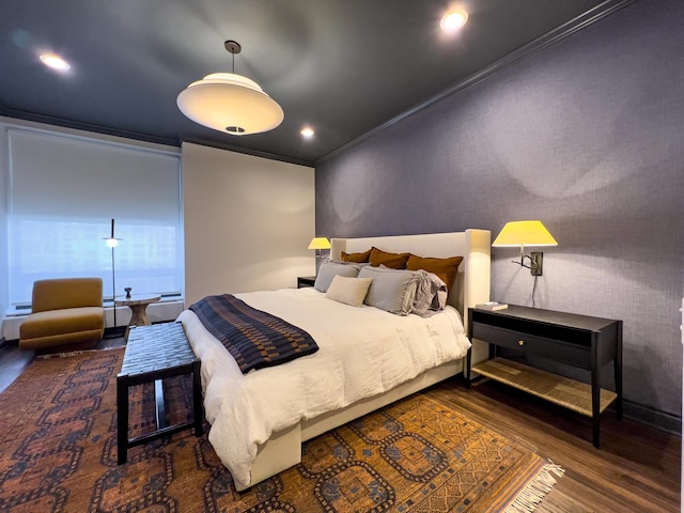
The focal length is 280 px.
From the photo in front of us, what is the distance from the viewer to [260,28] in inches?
79.4

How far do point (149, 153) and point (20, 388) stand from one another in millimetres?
3219

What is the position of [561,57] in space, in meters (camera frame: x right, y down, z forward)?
(1.65, -1.49, 2.08)

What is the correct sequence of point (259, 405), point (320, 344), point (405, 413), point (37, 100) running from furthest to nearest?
point (37, 100) > point (405, 413) > point (320, 344) > point (259, 405)

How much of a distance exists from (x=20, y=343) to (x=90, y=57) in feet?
9.25

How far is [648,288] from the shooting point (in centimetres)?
175

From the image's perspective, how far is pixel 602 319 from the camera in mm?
1838

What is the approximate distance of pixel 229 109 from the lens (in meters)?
1.80

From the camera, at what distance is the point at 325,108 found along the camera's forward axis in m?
3.19

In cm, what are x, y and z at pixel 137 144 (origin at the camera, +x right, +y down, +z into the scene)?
(-291, -159, 394)

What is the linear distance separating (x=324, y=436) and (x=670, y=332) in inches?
86.8

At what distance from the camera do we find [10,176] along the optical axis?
3.40 meters

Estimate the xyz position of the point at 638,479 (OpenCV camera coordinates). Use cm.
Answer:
(146, 110, 136)

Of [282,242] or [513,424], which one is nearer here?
[513,424]

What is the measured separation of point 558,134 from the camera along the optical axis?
2096 mm

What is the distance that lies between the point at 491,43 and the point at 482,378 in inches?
109

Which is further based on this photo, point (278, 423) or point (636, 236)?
point (636, 236)

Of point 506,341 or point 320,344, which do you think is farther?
point 506,341

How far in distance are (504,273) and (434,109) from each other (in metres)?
1.87

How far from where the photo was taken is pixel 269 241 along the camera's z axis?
4.62m

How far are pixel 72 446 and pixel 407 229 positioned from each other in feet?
10.7

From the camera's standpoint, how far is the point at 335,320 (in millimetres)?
1976

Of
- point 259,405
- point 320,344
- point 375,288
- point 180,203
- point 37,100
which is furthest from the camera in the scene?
point 180,203
